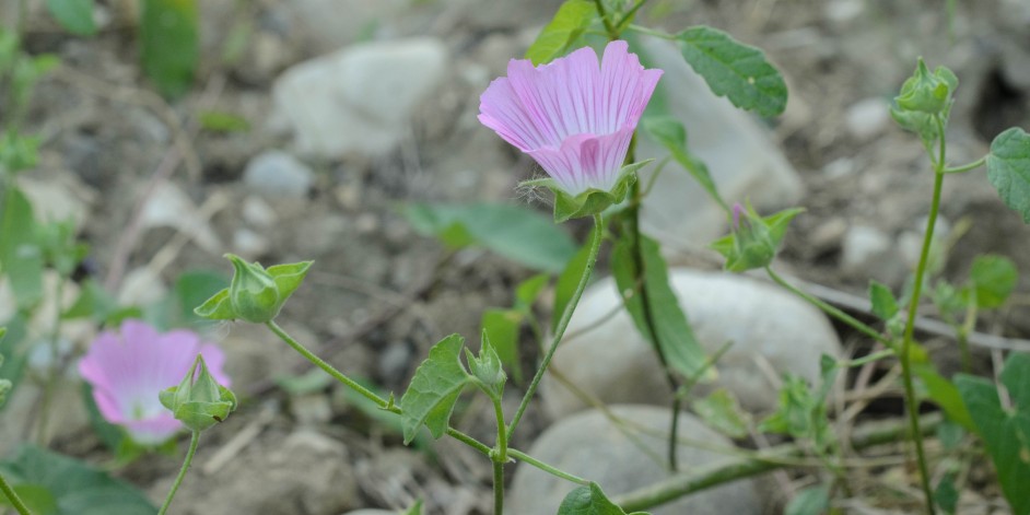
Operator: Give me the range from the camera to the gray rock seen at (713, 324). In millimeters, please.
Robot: 462mm.
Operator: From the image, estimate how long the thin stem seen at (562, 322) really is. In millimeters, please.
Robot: 41mm.
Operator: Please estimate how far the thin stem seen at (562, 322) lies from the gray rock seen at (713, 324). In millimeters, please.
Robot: 173mm.
